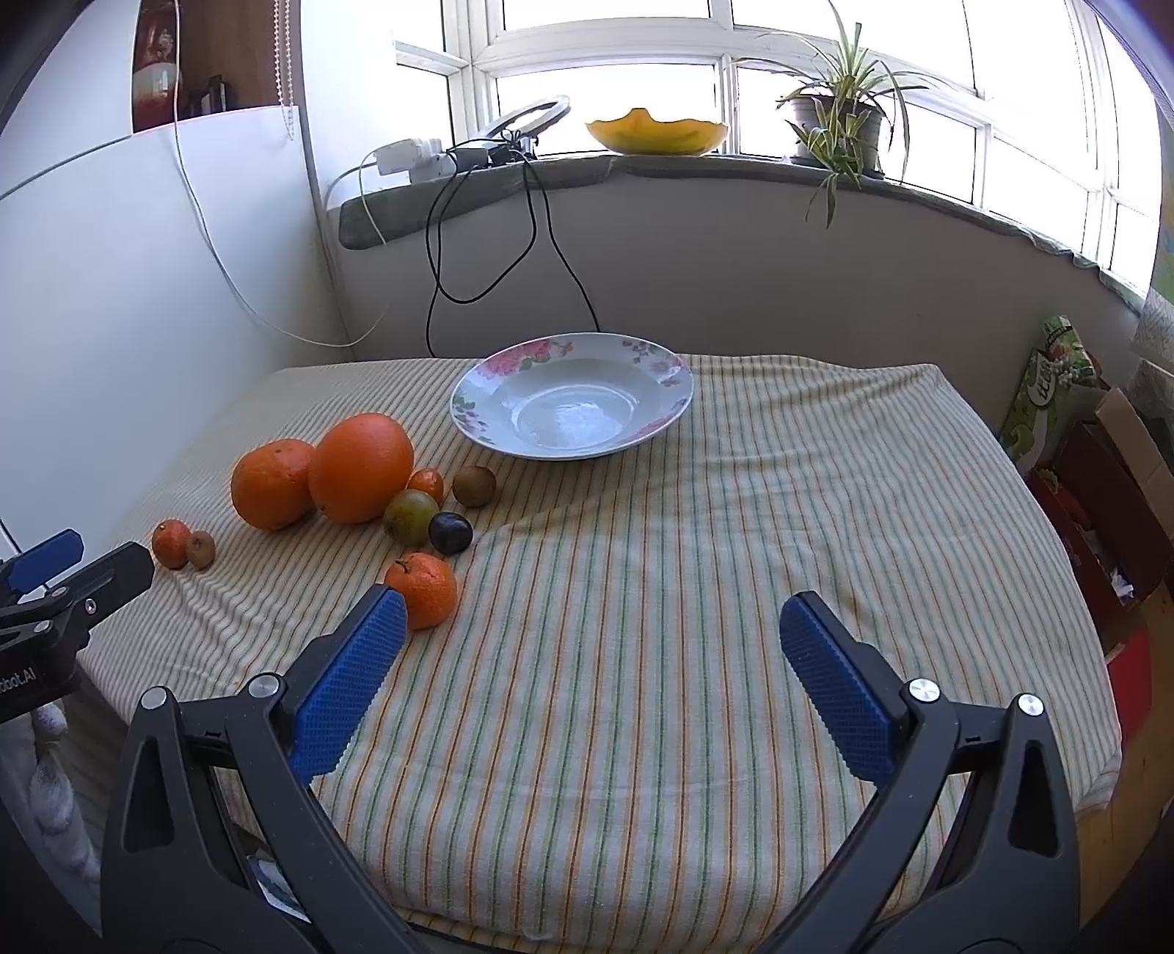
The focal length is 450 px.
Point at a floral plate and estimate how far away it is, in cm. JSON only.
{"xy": [580, 395], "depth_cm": 35.7}
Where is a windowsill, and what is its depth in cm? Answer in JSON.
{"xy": [401, 210], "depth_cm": 51.7}
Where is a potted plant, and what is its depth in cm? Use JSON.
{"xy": [825, 114], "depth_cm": 33.1}
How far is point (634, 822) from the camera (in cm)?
12.7
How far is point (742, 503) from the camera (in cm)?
25.7
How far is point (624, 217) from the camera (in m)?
0.50
